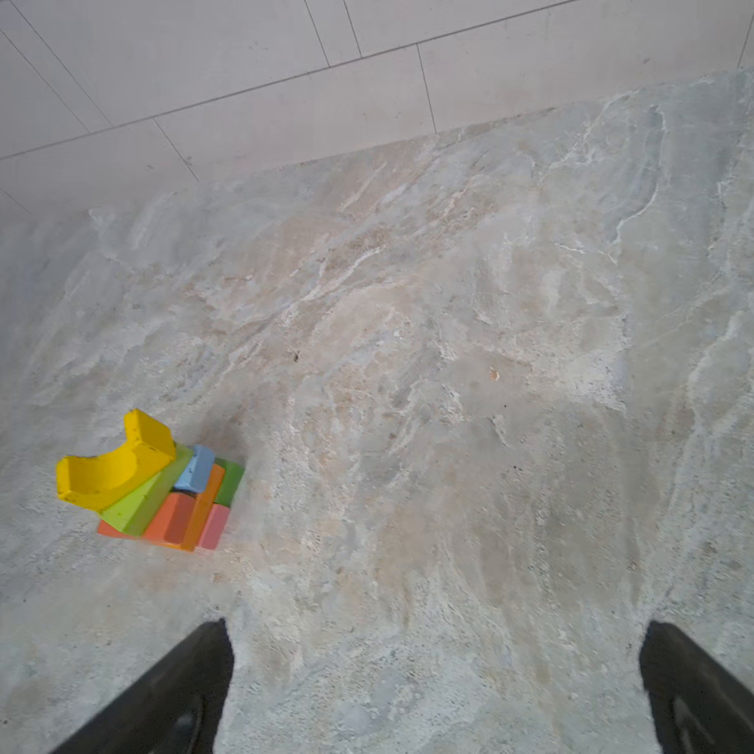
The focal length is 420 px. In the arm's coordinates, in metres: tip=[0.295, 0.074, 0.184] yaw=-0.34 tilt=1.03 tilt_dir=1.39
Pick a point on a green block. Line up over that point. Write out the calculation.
Green block: at (137, 506)
Where the gripper would land: (509, 667)
Gap right in the picture ~ -0.221 m
Gap up in the picture ~ 0.087 m
Picture right, in the arm's axes = (cos(yaw), sin(yaw)) = (cos(-0.34), sin(-0.34)) = (0.943, -0.333)
Picture up, in the arm's axes = (-sin(yaw), cos(yaw)) = (0.333, 0.943)
Move = gap right * picture right + gap up * picture up = -0.221 * (0.943, -0.333) + 0.087 * (0.333, 0.943) = (-0.179, 0.156) m
Target = tip + move = (0.295, 0.074) + (-0.179, 0.156) = (0.116, 0.230) m
Distance to move = sqrt((-0.179)**2 + 0.156**2) = 0.237 m
Lined up already (within 0.02 m)? 0.237 >= 0.02, so no
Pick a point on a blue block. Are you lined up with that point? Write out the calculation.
Blue block: at (192, 482)
Where the gripper would land: (509, 667)
Gap right in the picture ~ -0.202 m
Gap up in the picture ~ 0.107 m
Picture right, in the arm's axes = (cos(yaw), sin(yaw)) = (cos(-0.34), sin(-0.34)) = (0.943, -0.333)
Picture up, in the arm's axes = (-sin(yaw), cos(yaw)) = (0.333, 0.943)
Move = gap right * picture right + gap up * picture up = -0.202 * (0.943, -0.333) + 0.107 * (0.333, 0.943) = (-0.155, 0.168) m
Target = tip + move = (0.295, 0.074) + (-0.155, 0.168) = (0.140, 0.242) m
Distance to move = sqrt((-0.155)**2 + 0.168**2) = 0.229 m
Lined up (within 0.02 m)? 0.229 >= 0.02, so no
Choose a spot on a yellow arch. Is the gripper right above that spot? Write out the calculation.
Yellow arch: at (96, 480)
Where the gripper would land: (509, 667)
Gap right in the picture ~ -0.241 m
Gap up in the picture ~ 0.100 m
Picture right, in the arm's axes = (cos(yaw), sin(yaw)) = (cos(-0.34), sin(-0.34)) = (0.943, -0.333)
Picture up, in the arm's axes = (-sin(yaw), cos(yaw)) = (0.333, 0.943)
Move = gap right * picture right + gap up * picture up = -0.241 * (0.943, -0.333) + 0.100 * (0.333, 0.943) = (-0.194, 0.175) m
Target = tip + move = (0.295, 0.074) + (-0.194, 0.175) = (0.101, 0.249) m
Distance to move = sqrt((-0.194)**2 + 0.175**2) = 0.261 m
Lined up (within 0.02 m)? 0.261 >= 0.02, so no
